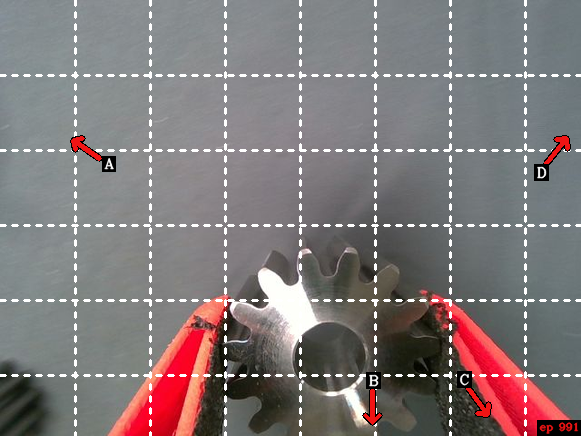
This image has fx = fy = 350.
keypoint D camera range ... 5.6 in
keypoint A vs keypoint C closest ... keypoint C
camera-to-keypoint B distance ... 3.0 in
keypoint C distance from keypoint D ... 5.1 in
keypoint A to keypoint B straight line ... 5.4 in
